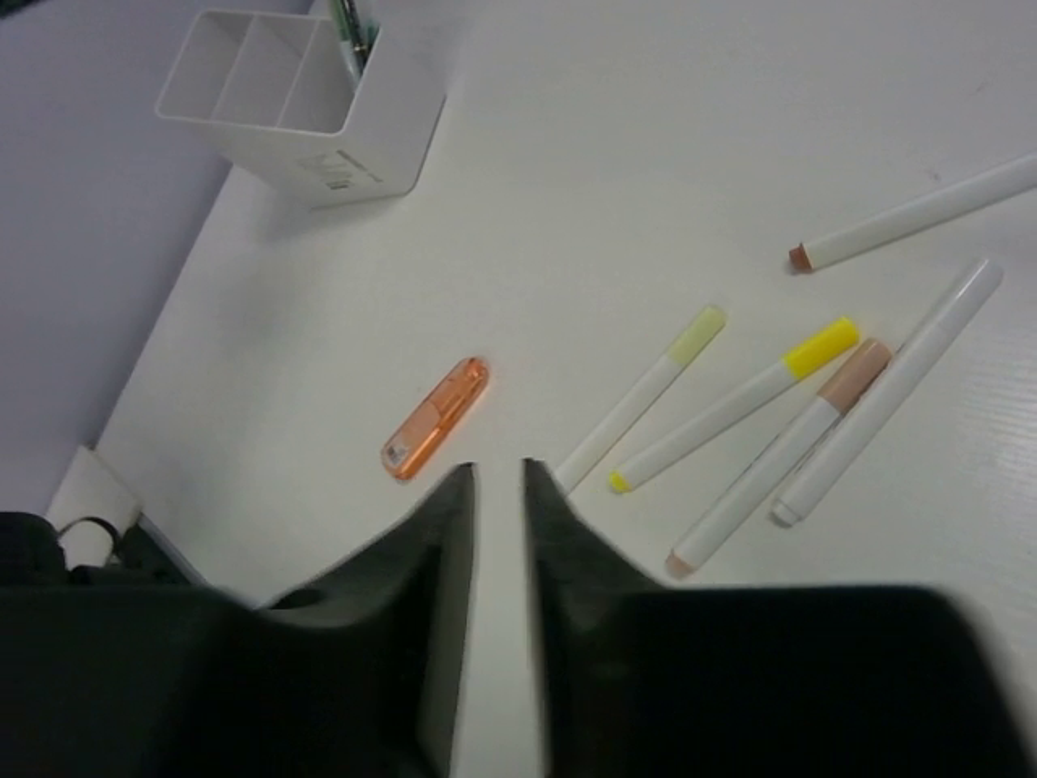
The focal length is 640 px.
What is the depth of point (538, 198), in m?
0.393
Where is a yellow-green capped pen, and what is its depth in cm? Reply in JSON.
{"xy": [640, 397], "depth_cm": 30.1}
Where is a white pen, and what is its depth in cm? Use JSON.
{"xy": [882, 391], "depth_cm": 23.8}
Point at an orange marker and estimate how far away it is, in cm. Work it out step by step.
Position in the image: (436, 417)
Endpoints: (390, 472), (483, 360)
Size in pixels = sqrt((483 - 390)^2 + (472 - 360)^2) = 146 px
Actual size: about 8.4 cm
Distance = focal length * actual size / size in pixels = 640 * 8.4 / 146 = 36.8 cm
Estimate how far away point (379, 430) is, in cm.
40.7
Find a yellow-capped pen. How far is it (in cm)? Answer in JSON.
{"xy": [736, 402], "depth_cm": 27.1}
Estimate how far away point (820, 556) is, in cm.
23.9
